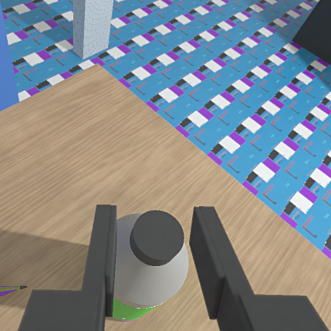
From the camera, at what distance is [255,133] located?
4.944ft

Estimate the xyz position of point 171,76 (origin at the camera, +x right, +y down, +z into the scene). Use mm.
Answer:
(23, -454, 1588)

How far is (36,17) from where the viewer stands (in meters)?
1.588

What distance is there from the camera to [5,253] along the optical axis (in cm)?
26.9

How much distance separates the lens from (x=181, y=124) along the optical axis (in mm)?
1417

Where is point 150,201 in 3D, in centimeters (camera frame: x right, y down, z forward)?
(-1.8, 4.0, 34.3)

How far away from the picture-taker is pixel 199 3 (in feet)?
6.720

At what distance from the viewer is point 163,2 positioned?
1.961 metres

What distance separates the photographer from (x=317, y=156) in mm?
1523

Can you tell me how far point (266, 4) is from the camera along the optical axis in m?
2.241

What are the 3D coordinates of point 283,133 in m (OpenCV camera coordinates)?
(0.549, -0.151, 1.554)

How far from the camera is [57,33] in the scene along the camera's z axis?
1.556 meters
